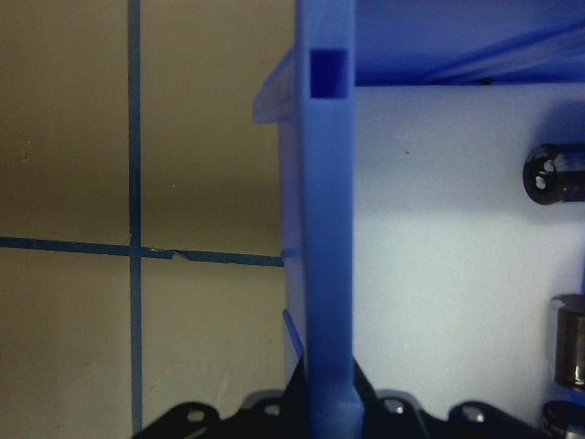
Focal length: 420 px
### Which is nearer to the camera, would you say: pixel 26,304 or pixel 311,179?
pixel 311,179

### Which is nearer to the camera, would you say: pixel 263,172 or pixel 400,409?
pixel 400,409

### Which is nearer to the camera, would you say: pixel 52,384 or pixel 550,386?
pixel 550,386

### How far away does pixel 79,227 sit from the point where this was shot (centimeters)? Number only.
38.7

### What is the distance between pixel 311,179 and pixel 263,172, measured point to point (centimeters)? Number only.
28.2

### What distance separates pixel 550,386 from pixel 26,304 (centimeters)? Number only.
46.9

